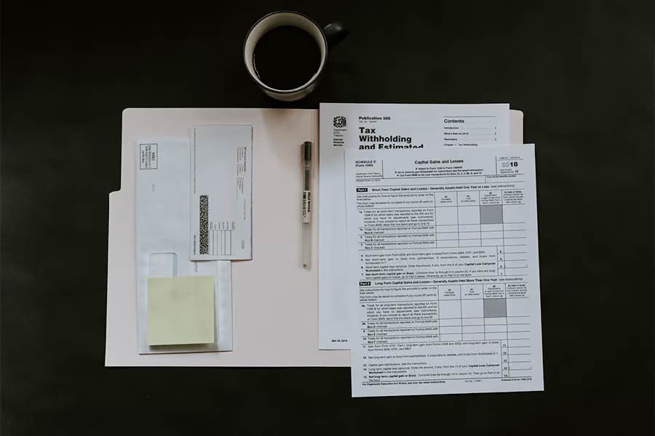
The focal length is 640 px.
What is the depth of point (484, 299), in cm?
73.0
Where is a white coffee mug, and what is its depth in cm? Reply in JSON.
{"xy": [306, 25], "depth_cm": 69.8}
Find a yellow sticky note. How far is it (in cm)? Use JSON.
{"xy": [180, 310], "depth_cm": 71.6}
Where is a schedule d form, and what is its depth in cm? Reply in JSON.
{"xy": [443, 271], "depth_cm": 72.9}
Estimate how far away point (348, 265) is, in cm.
72.7
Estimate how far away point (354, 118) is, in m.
0.73
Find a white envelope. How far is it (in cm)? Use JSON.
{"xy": [172, 238], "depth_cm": 72.2}
